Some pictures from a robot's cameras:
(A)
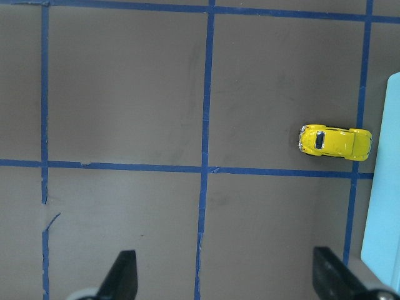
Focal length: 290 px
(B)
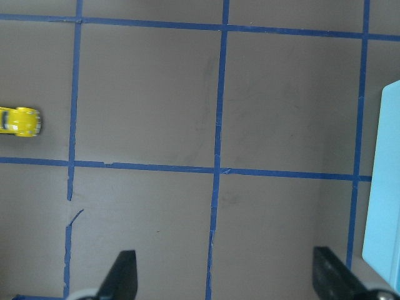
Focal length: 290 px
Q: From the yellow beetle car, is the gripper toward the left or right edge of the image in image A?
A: left
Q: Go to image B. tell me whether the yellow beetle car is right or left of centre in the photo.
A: left
